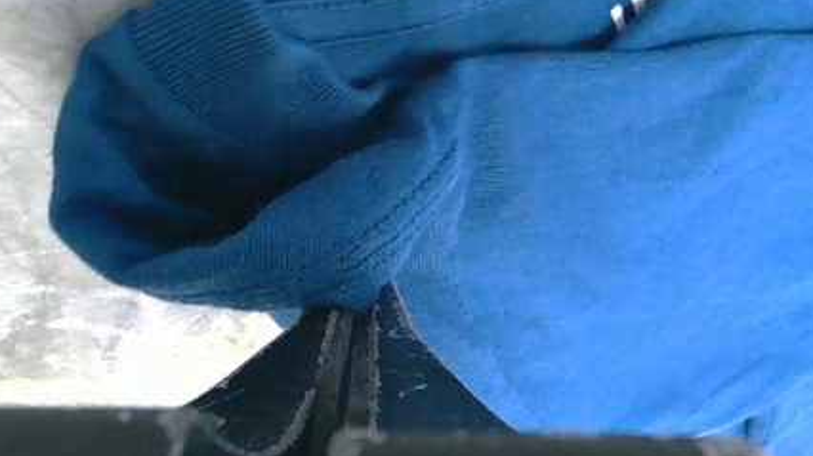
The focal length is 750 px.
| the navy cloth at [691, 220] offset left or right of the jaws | Right by 8.5 centimetres |
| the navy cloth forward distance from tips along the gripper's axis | 4.1 centimetres |
